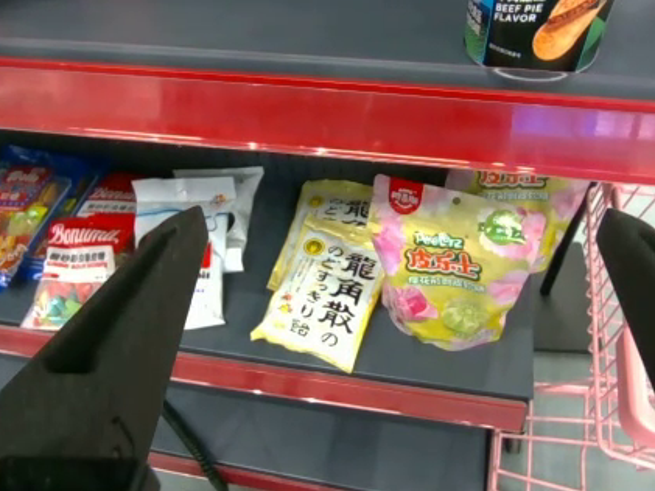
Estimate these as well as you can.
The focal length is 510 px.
Which is closer: the spot at pixel column 570, row 386, the spot at pixel column 419, row 187? Answer: Comparing how far the spot at pixel column 570, row 386 and the spot at pixel column 419, row 187 are from the camera, the nearer is the spot at pixel column 419, row 187.
Range to the spot at pixel column 369, row 247? Answer: The camera sees the spot at pixel column 369, row 247 at a depth of 0.667 m.
What's the camera depth reading for the spot at pixel column 11, row 222? Answer: The spot at pixel column 11, row 222 sits 0.751 m from the camera.
How far into the scene is the spot at pixel column 201, row 311, counting from the camera? Answer: Along the camera's viewing axis, the spot at pixel column 201, row 311 is 0.656 m out.
Depth to the spot at pixel column 105, row 224, please. Answer: From the lens, the spot at pixel column 105, row 224 is about 0.718 m away.
If I'm looking through this camera, how far away is the spot at pixel column 237, row 62? Answer: The image puts the spot at pixel column 237, row 62 at a depth of 0.261 m.
how far apart the spot at pixel column 570, row 386 and the spot at pixel column 369, row 247 Answer: The straight-line distance between the spot at pixel column 570, row 386 and the spot at pixel column 369, row 247 is 0.577 m.
Based on this photo, what's the distance between the spot at pixel column 11, row 222 and the spot at pixel column 105, row 224? Answer: From the spot at pixel column 11, row 222 to the spot at pixel column 105, row 224 it is 0.146 m.
